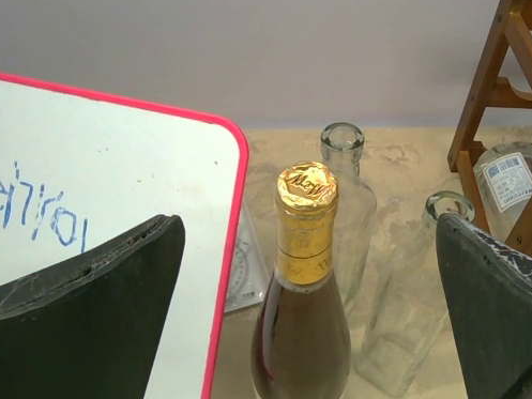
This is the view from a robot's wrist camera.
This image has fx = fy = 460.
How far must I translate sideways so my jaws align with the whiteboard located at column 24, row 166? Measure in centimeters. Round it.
23 left
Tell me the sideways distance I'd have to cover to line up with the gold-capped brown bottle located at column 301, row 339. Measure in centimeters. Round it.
1 left
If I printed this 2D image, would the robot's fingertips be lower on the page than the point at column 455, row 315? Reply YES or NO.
NO
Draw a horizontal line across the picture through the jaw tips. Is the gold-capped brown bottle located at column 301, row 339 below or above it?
below
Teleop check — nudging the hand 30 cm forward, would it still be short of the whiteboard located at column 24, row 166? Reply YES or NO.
NO
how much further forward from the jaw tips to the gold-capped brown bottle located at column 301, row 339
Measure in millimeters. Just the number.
16
